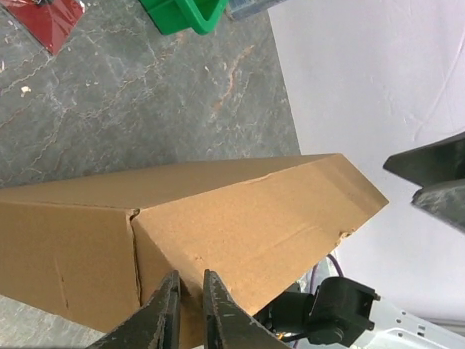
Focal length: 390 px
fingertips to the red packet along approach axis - 28 centimeters
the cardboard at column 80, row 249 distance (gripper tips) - 6 centimeters
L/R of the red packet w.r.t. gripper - left
